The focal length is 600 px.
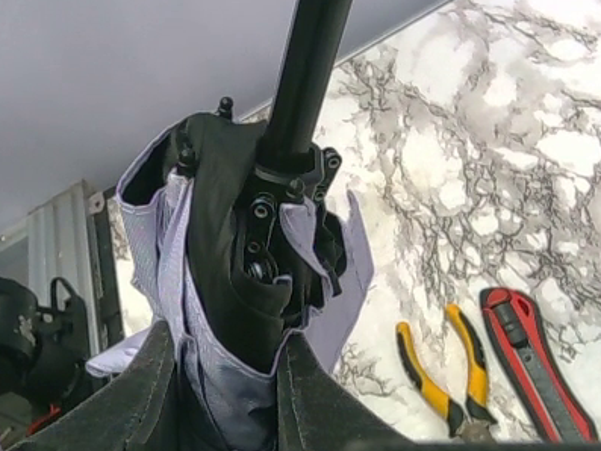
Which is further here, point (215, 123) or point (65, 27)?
point (65, 27)

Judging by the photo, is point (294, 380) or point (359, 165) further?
point (359, 165)

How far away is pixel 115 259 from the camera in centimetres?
67.7

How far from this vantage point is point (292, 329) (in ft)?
0.41

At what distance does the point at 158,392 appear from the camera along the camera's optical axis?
0.10 m

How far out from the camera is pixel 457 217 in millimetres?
530

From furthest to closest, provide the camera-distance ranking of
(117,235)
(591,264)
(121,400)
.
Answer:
(117,235) > (591,264) > (121,400)

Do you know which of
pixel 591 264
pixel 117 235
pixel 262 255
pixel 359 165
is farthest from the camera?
pixel 117 235

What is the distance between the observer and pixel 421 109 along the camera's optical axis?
0.62 meters

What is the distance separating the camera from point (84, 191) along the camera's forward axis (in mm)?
780

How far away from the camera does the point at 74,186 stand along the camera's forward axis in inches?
30.97

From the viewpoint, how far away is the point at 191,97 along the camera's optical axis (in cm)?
74.7

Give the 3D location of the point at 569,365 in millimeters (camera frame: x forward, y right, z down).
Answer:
(423, 188, 98)

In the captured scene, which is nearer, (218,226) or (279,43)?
(218,226)

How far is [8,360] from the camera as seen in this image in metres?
0.49

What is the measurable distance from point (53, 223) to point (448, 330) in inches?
21.09

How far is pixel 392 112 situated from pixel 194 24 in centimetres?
24.9

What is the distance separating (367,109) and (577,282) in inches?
11.48

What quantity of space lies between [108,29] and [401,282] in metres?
0.43

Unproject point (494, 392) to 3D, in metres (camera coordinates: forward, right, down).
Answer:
(0.431, 0.139, 0.121)

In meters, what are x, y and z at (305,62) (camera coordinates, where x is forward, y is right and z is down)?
(0.111, 0.001, -0.030)

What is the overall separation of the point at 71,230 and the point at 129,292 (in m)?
0.16

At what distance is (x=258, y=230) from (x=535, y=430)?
363 mm
